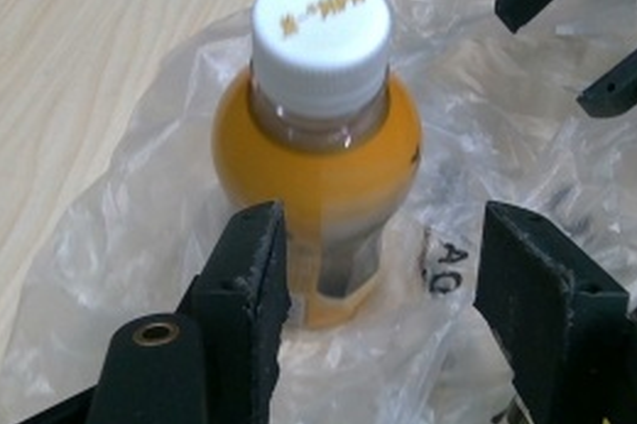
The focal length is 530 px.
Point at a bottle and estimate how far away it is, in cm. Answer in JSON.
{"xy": [317, 123], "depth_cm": 12.2}
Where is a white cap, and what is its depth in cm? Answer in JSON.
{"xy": [322, 18], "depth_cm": 11.0}
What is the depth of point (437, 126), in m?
0.264
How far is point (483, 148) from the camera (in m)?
0.255
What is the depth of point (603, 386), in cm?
7.4
